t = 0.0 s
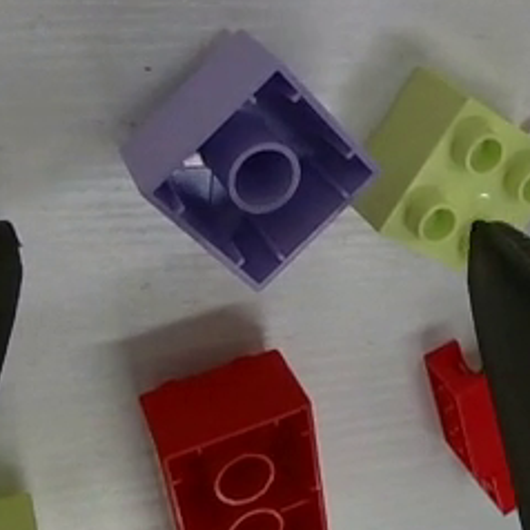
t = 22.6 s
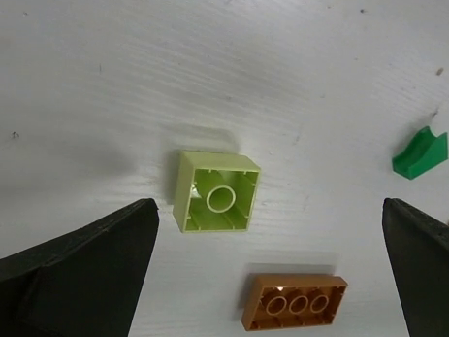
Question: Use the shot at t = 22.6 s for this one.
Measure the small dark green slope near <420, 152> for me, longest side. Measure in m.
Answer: Best guess, 0.037m.

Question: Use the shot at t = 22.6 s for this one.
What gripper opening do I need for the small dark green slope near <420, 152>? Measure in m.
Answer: roughly 0.021m

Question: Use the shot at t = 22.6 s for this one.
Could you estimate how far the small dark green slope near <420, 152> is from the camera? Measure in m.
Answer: 0.231m or so.

